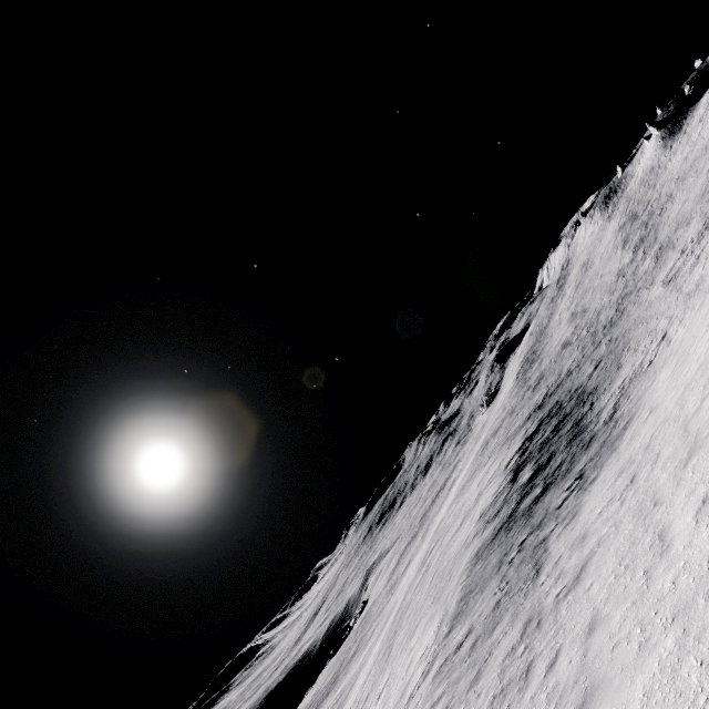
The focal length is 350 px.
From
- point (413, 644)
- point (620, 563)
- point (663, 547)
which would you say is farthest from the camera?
point (413, 644)

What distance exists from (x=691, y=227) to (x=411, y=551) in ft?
219

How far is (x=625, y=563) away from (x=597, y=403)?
17.8m

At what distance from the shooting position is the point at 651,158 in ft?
223

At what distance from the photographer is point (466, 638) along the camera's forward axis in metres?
12.5

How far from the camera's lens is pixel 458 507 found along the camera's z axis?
35.9 meters

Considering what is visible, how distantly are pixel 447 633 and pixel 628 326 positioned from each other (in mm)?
27695

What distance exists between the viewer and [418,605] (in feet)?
83.3

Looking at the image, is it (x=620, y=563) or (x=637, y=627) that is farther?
(x=620, y=563)

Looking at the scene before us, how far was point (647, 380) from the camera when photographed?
17062mm

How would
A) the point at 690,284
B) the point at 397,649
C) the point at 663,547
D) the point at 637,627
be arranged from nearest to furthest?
the point at 637,627 → the point at 663,547 → the point at 690,284 → the point at 397,649

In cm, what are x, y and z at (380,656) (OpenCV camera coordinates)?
(212, 2458, 2886)

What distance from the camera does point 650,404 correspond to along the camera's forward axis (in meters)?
13.7

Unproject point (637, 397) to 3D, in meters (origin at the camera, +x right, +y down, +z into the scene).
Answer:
(13.20, 1.99, 16.53)

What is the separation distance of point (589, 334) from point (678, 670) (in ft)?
148

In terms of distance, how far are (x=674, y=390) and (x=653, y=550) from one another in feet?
26.9

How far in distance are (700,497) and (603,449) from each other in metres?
10.4

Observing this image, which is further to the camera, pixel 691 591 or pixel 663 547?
pixel 663 547

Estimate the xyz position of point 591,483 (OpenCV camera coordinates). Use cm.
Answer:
(902, 492, 1352)

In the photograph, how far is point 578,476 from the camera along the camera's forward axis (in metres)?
15.2

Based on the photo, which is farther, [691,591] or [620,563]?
[620,563]

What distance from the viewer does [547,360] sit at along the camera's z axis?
5850cm

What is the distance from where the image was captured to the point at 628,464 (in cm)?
1143
